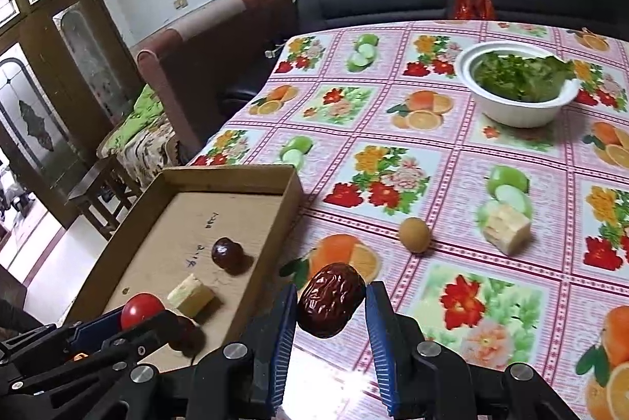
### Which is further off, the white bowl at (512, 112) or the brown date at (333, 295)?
The white bowl

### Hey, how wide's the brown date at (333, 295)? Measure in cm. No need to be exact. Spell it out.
Two centimetres

